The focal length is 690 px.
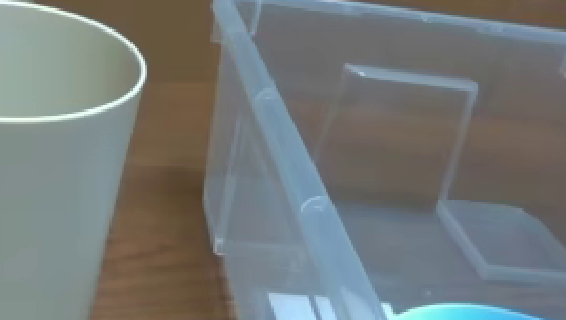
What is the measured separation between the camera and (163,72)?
610mm

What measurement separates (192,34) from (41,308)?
0.429 m

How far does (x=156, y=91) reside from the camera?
0.582 m

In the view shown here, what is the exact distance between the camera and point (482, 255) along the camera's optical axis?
0.475 meters

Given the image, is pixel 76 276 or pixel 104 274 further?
pixel 104 274

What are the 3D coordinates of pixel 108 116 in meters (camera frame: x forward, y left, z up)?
(0.177, 0.046, 0.011)

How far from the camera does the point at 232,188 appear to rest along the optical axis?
37.9 centimetres

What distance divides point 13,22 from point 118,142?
7.6 cm

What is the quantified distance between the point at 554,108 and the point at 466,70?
7.1 cm

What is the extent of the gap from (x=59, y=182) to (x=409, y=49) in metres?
0.321

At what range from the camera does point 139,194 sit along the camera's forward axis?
442mm

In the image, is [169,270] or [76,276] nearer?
[76,276]

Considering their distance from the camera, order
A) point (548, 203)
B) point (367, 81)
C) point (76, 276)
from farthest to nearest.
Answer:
point (548, 203) > point (367, 81) > point (76, 276)

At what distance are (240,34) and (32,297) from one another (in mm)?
191

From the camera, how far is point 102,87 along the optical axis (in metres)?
0.224

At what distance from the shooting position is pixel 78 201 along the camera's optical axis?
18.4 centimetres

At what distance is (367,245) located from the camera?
0.451 m

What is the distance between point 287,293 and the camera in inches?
10.74

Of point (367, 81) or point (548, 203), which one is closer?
point (367, 81)

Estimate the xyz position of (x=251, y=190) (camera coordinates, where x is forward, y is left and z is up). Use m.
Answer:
(0.331, 0.016, -0.014)

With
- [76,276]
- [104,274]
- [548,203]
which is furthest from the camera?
[548,203]

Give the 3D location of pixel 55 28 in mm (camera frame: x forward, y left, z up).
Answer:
(230, 80, 46)

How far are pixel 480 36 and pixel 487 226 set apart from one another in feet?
0.432
